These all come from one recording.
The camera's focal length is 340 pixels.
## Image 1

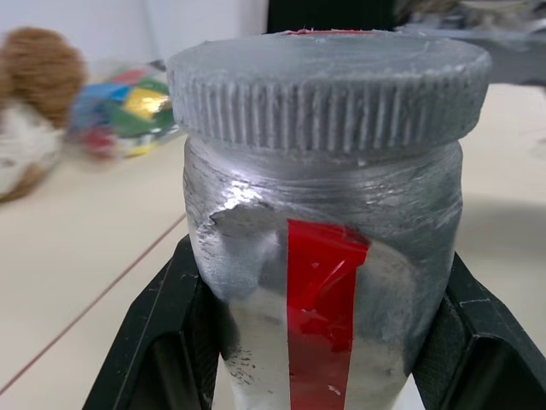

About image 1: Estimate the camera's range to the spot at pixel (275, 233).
Roughly 5.5 cm.
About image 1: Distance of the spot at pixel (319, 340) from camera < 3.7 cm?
Nope.
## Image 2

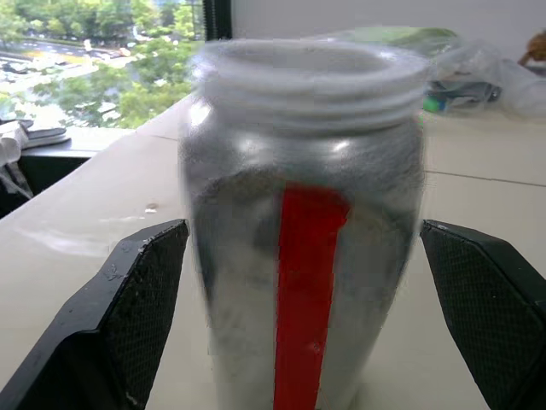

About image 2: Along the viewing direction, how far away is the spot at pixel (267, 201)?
Roughly 6.3 cm.
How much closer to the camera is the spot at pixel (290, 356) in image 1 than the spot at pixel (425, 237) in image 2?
3.0 cm.
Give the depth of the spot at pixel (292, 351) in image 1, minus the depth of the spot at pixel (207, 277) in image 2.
-2.1 cm.
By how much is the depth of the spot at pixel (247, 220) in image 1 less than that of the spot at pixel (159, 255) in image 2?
2.0 cm.
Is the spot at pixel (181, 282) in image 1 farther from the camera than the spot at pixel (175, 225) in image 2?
Nope.
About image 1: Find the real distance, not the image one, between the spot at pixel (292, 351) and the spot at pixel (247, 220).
Roughly 2.7 cm.
